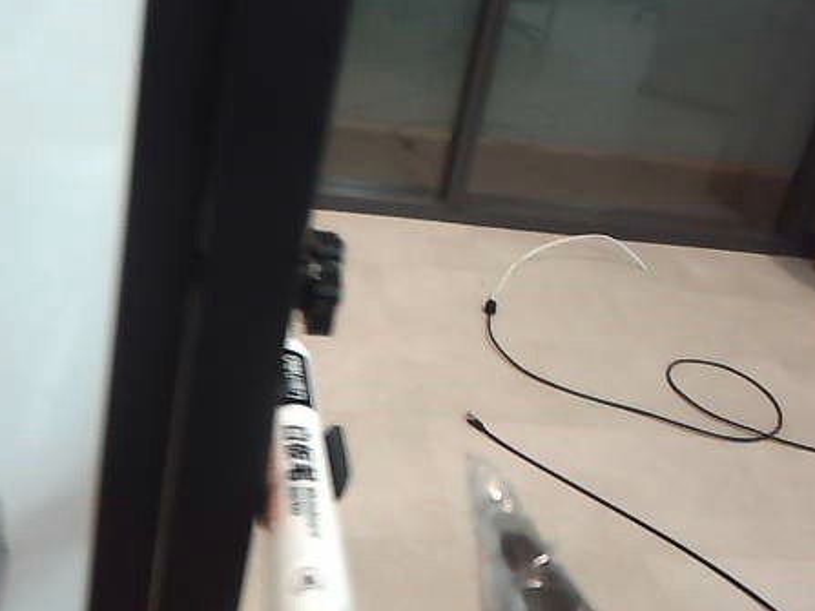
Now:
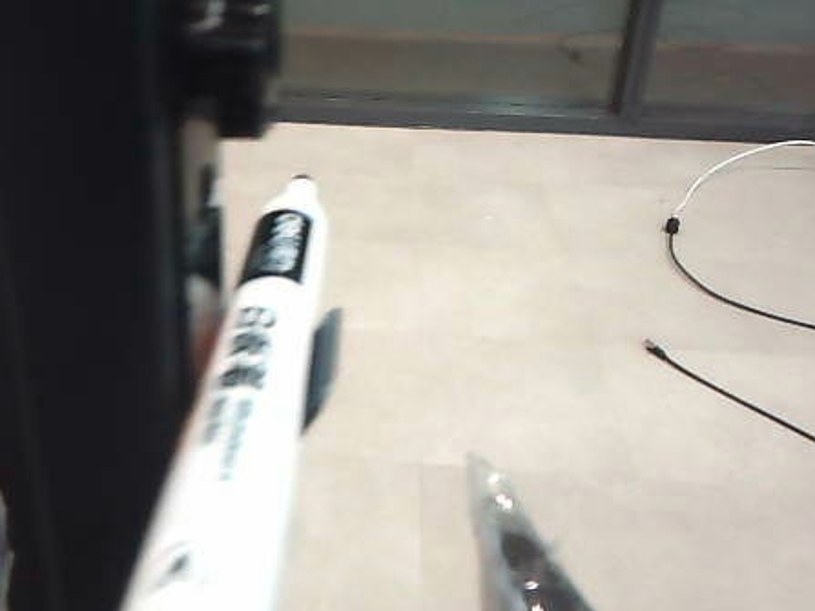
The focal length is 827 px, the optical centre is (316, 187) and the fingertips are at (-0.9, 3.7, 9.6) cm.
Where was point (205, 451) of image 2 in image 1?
[297, 518]
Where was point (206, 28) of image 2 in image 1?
[309, 274]
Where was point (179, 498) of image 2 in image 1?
[292, 545]
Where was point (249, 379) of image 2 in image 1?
[306, 475]
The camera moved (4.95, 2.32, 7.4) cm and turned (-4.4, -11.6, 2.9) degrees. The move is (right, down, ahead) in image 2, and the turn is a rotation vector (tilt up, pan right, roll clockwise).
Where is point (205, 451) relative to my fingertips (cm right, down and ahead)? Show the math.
Match in image 1: (297, 518)
Lens distortion: small
Without the rotation = (297, 518) rotated by (4.4, 11.6, -2.9) degrees = (479, 448)
Parallax in x = 479 - 205 = 274 px
Pixels from centre = 479 - 316 = 163 px
Depth = (focal length * move right - pixels from centre * move ahead) / parallax = (827 * 4.95 - 163 * 7.4) / 274 = (4093.65 - 1206.2) / 274 = 2887.45 / 274 = 10.5 cm
Right of the camera = (x - centre x) * depth / focal length = (205 - 316) * 10.5 / 827 = -1.4 cm
Down from the camera = (y - centre y) * depth / focal length = (451 - 187) * 10.5 / 827 = 3.4 cm
From the fingertips = (right, down, depth) - fingertips = (-1.4, 3.4, 10.5) - (-0.9, 3.7, 9.6) = (-0.5, -0.3, 0.9) cm
Would closing now pinch that exact spot? maybe
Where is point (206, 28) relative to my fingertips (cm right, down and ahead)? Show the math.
Match in image 1: (309, 274)
Lens distortion: small
Without the rotation = (309, 274) rotated by (4.4, 11.6, -2.9) degrees = (481, 207)
Parallax in x = 481 - 206 = 275 px
Pixels from centre = 481 - 316 = 165 px
Depth = (focal length * move right - pixels from centre * move ahead) / parallax = (827 * 4.95 - 165 * 7.4) / 275 = (4093.65 - 1221) / 275 = 2872.65 / 275 = 10.4 cm
Right of the camera = (x - centre x) * depth / focal length = (206 - 316) * 10.4 / 827 = -1.4 cm
Down from the camera = (y - centre y) * depth / focal length = (28 - 187) * 10.4 / 827 = -2.0 cm
From the fingertips = (right, down, depth) - fingertips = (-1.4, -2.0, 10.4) - (-0.9, 3.7, 9.6) = (-0.5, -5.7, 0.8) cm
Would closing now pinch that exact spot? no
